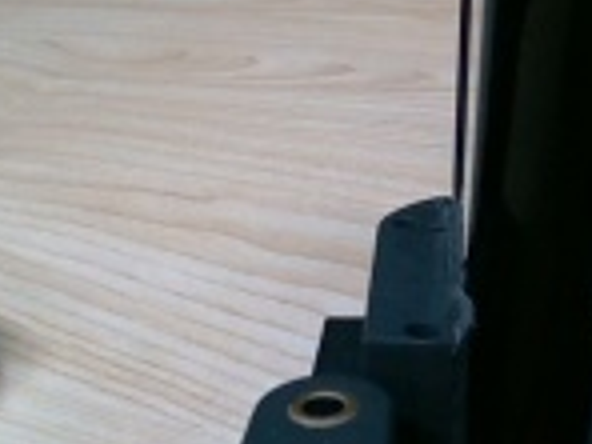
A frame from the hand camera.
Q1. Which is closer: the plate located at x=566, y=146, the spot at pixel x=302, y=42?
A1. the plate located at x=566, y=146

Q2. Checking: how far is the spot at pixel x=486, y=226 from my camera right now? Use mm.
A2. 72 millimeters

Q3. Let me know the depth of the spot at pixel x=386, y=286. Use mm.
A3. 87 millimeters

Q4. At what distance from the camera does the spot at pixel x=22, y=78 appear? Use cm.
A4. 44.2 centimeters

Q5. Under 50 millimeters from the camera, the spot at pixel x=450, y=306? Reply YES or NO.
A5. NO

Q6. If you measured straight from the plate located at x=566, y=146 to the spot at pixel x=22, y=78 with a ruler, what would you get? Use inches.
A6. 16.2 inches

